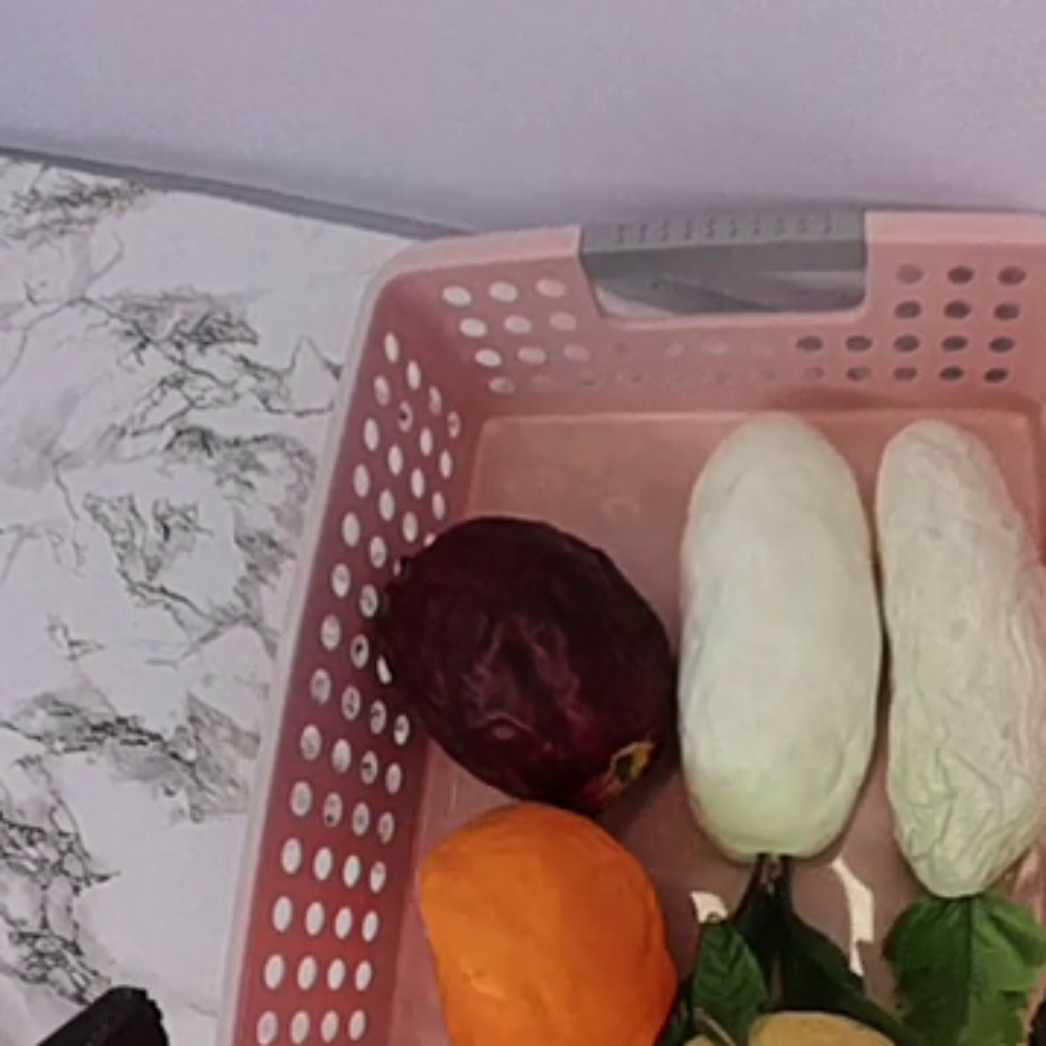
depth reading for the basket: 13.0 inches
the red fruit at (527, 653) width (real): 2.6 inches
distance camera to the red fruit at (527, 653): 9.8 inches
